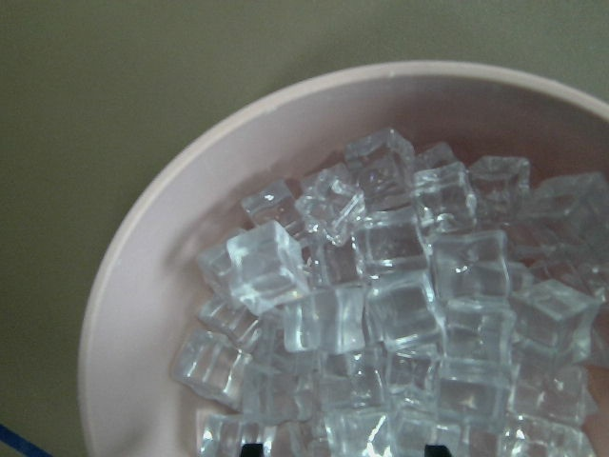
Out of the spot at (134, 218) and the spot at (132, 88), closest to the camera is the spot at (134, 218).
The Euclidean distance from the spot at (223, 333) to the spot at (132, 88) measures 13 cm.
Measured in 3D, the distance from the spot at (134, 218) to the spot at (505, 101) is 11 cm.
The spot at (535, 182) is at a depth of 15 cm.
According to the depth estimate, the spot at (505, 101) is 12 cm from the camera.
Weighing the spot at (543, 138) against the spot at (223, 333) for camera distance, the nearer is the spot at (543, 138).
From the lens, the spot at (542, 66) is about 20 cm away.
